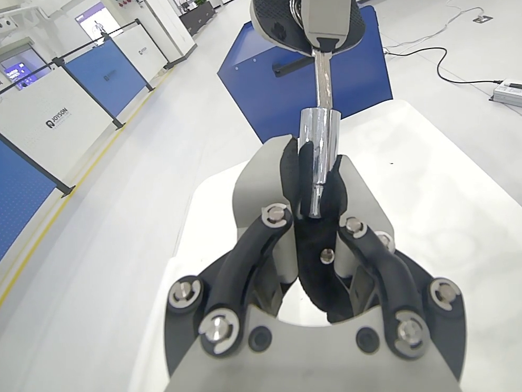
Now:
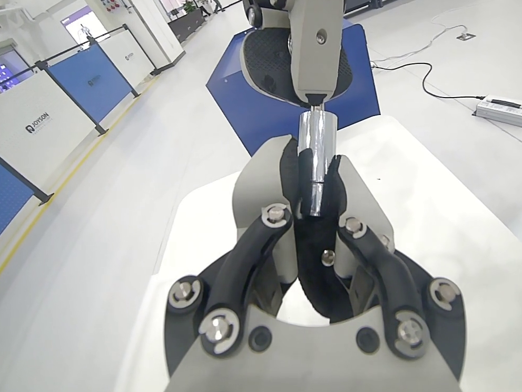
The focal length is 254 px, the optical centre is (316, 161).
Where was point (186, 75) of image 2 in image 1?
[198, 68]
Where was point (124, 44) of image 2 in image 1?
[137, 38]
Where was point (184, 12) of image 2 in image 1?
[194, 5]
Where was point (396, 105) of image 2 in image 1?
[410, 91]
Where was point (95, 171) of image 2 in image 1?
[114, 164]
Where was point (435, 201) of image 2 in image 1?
[450, 185]
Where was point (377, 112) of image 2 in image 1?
[390, 97]
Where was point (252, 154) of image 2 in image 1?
[261, 144]
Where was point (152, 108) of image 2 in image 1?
[166, 101]
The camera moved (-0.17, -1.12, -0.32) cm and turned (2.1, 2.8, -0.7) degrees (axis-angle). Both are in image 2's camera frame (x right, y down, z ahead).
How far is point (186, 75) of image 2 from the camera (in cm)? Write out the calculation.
Match in image 1: (198, 68)
Lens distortion: small
With the camera's turn undone = (198, 68) rotated by (-2.1, -2.8, 0.7) degrees = (185, 75)
Disparity in x = 185 - 186 = -1 px, too small to triangulate
Depth: about 454.5 cm
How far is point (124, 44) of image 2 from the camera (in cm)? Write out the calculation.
Match in image 1: (137, 38)
Lens distortion: too large to triangulate
Depth: about 471.6 cm
